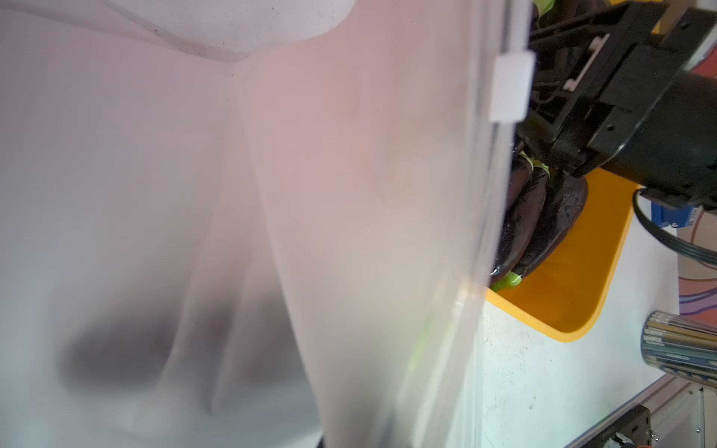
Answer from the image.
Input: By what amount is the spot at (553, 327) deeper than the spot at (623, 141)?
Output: Approx. 82 mm
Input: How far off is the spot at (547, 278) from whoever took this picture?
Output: Approx. 257 mm
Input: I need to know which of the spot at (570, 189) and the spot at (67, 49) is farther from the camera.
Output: The spot at (570, 189)
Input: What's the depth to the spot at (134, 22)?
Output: Approx. 152 mm
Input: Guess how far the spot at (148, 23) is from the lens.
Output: Approx. 155 mm
